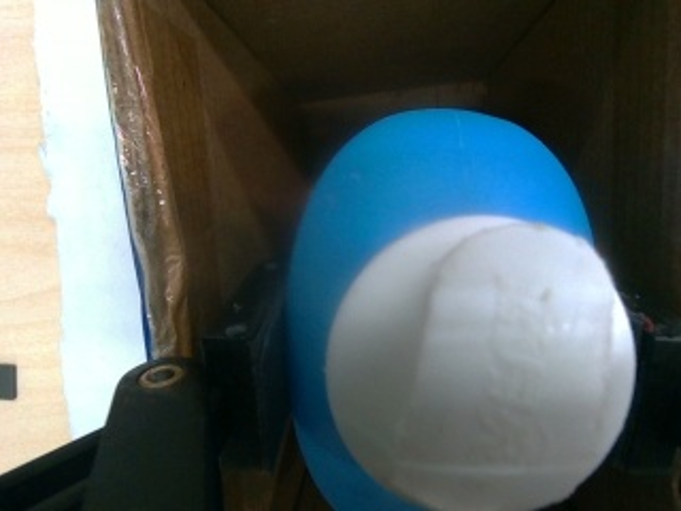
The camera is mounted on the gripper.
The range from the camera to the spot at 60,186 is 26.0 cm.
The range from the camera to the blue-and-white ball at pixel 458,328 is 5.8 cm.
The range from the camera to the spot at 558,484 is 5.9 cm.
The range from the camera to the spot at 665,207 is 8.1 cm.
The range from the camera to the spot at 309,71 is 18.0 cm.
